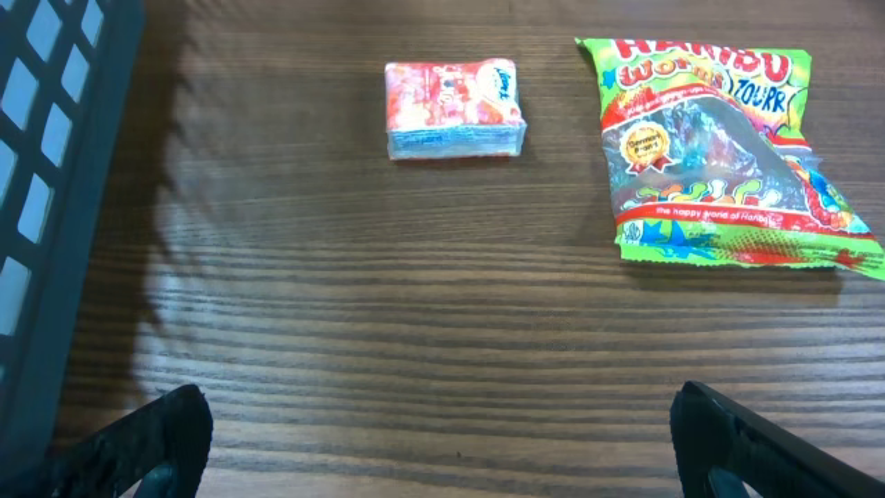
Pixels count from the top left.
Estimate how far from the lens the colourful snack packet at (726, 201) is. Use metres. Number only. -> 0.210
Right or left: which way to slide the gripper toward the colourful snack packet at (726, 201)? -> right
